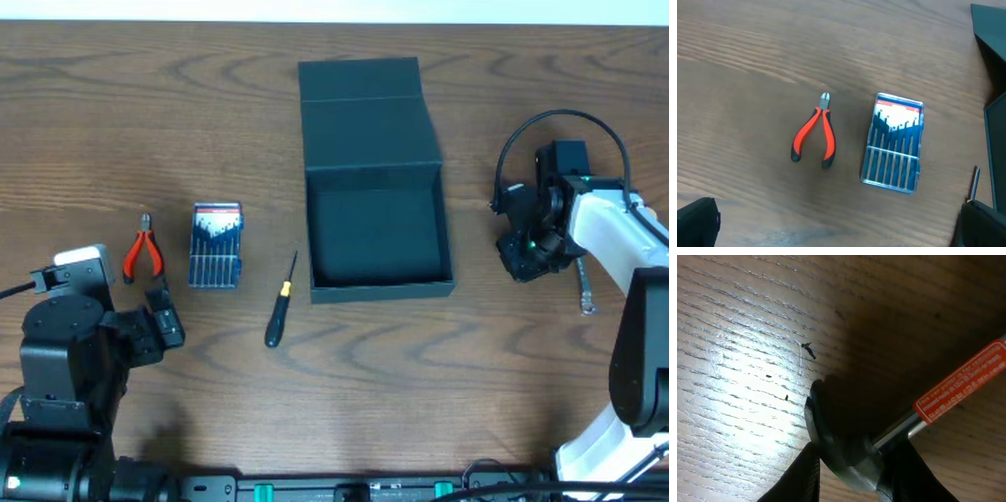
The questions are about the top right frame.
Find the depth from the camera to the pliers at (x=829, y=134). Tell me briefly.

It's about 0.333 meters away.

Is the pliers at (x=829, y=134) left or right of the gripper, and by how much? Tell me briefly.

Approximately 0.015 meters left.

